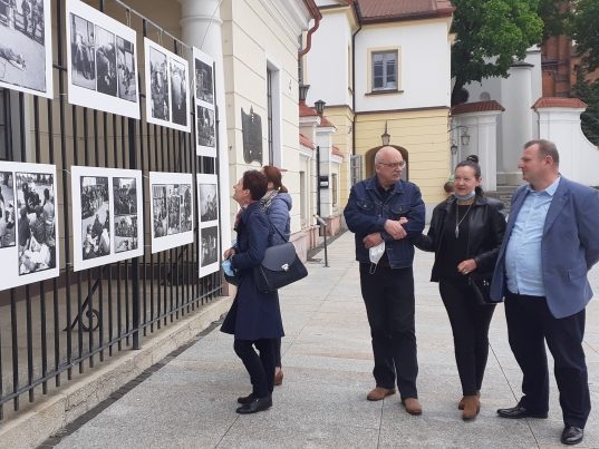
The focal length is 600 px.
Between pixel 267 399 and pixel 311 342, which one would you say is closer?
pixel 267 399

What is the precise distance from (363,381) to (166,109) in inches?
116

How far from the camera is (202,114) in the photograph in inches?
254

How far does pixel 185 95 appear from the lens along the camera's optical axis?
5.85m

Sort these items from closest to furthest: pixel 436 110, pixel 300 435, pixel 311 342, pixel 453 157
pixel 300 435 < pixel 311 342 < pixel 436 110 < pixel 453 157

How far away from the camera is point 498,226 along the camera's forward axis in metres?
4.13

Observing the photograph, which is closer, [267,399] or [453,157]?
[267,399]

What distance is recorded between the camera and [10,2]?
10.8 feet

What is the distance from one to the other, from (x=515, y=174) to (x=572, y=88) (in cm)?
1488

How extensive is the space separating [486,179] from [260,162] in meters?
22.4

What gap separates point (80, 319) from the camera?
4.76 m

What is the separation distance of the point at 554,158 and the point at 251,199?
1.97 meters

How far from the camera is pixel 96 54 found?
4240mm

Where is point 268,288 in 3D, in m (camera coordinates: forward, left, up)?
(4.09, 0.21, -0.43)

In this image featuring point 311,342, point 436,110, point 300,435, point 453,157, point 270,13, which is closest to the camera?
point 300,435

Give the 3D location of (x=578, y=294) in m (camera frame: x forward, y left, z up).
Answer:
(3.71, -1.69, -0.43)

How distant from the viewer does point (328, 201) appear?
62.7ft

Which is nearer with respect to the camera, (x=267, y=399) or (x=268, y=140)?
(x=267, y=399)

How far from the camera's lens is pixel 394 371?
4585mm

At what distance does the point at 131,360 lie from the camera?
4810 mm

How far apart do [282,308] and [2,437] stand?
16.8 feet

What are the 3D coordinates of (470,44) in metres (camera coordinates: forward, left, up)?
(30.72, -8.64, 9.16)

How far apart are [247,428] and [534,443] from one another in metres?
1.81
